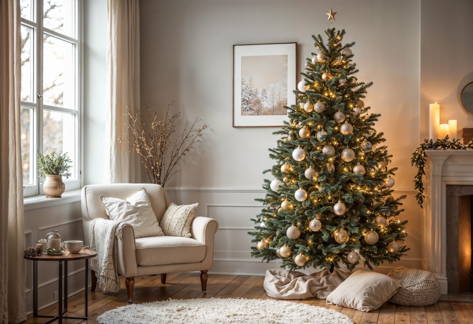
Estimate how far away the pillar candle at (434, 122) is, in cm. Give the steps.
Edges: (435, 102), (434, 141)
Physical span ≈ 35.4 cm
Span in pixels = √((435 − 434)² + (141 − 102)²) = 39 px
Focal length ≈ 430 px
Depth = focal length × physical span ÷ span in pixels = 430 × 35.4 ÷ 39 = 390.3 cm
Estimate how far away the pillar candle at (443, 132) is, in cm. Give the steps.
Edges: (442, 123), (442, 138)
Physical span ≈ 13.6 cm
Span in pixels = 138 − 123 = 15 px
Depth = focal length × physical span ÷ span in pixels = 430 × 13.6 ÷ 15 = 389.9 cm
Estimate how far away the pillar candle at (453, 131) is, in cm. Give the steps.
Edges: (451, 119), (451, 141)
Physical span ≈ 20.2 cm
Span in pixels = 141 − 119 = 22 px
Depth = focal length × physical span ÷ span in pixels = 430 × 20.2 ÷ 22 = 394.8 cm
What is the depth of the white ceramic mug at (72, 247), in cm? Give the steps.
Edges: (60, 245), (83, 245)
Physical span ≈ 15.3 cm
Span in pixels = 83 − 60 = 23 px
Depth = focal length × physical span ÷ span in pixels = 430 × 15.3 ÷ 23 = 286.0 cm
